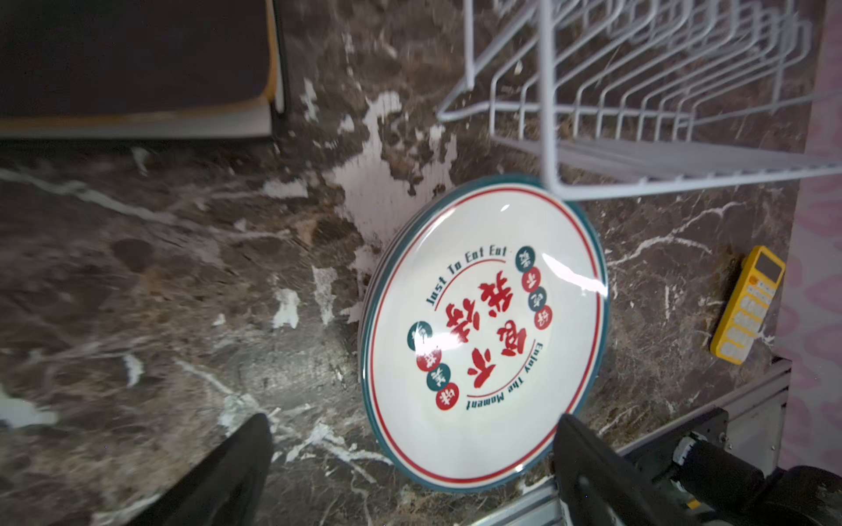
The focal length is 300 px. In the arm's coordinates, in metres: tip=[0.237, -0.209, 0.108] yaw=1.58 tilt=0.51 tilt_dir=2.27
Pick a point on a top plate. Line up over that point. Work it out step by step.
Top plate: at (483, 325)
Going straight down, the gripper lands at: (339, 320)
Gap right in the image ≈ 0.097 m
Gap up in the image ≈ -0.010 m
Image right, in the arm's axes = (cos(yaw), sin(yaw)) = (cos(1.58), sin(1.58)) = (-0.009, 1.000)
Image up, in the arm's axes = (-sin(yaw), cos(yaw)) = (-1.000, -0.009)
Move = gap right × image right + gap up × image up = 0.097 × (-0.009, 1.000) + (-0.010) × (-1.000, -0.009) = (0.009, 0.097) m
New position = tip + move = (0.237, -0.209) + (0.009, 0.097) = (0.246, -0.112) m
Length of the move = √(0.009² + 0.097²) = 0.097 m
Lined up before the move (within 0.02 m)? 0.097 ≥ 0.02, so no
